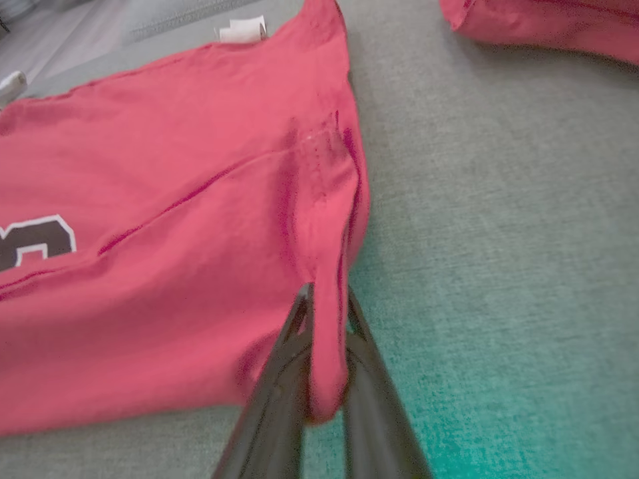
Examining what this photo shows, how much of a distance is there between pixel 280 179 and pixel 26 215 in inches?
5.47

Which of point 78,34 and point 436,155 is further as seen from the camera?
point 78,34

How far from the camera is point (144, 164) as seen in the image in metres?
0.168

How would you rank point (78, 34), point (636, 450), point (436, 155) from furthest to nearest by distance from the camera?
point (78, 34) → point (436, 155) → point (636, 450)

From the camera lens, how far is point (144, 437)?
0.105 meters

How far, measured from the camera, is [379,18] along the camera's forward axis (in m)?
0.219

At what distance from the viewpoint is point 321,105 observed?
15.2 cm

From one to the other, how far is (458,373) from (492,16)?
15.4cm

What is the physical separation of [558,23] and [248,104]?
5.81 inches

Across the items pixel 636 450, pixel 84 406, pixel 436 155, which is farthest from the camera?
pixel 436 155

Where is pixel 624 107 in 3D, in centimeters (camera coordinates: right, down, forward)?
(13.0, -5.6, 13.7)

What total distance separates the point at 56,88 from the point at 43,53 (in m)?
1.875

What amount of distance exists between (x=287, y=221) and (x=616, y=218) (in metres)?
0.117

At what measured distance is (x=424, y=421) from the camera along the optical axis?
0.093m

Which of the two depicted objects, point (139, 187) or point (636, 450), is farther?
point (139, 187)

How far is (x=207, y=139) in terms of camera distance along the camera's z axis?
167mm

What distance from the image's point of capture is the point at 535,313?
0.103 metres

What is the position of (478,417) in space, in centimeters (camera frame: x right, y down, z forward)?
(4.7, 5.2, 9.1)

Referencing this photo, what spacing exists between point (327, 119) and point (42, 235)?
14.4 centimetres

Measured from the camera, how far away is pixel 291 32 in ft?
0.670

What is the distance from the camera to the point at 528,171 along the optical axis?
0.129 metres

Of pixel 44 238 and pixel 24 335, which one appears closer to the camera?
pixel 24 335

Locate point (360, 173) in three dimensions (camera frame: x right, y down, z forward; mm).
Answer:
(15, -24, 120)
